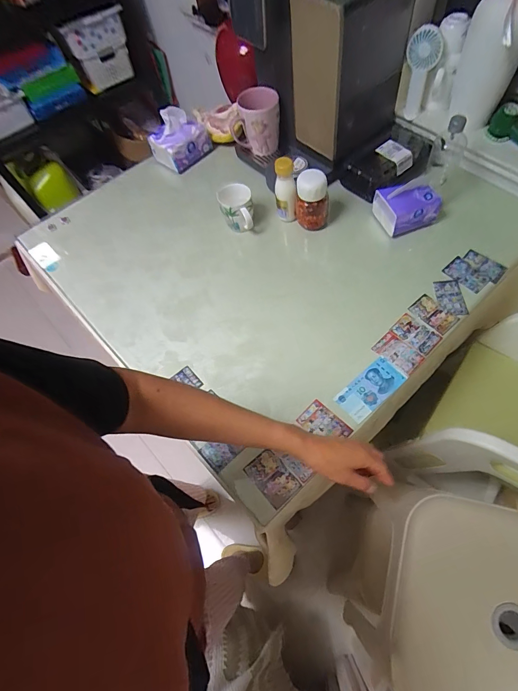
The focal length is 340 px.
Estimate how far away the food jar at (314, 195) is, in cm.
79.1
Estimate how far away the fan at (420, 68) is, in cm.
81.5
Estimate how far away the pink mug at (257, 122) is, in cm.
86.6
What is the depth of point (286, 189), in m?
0.769
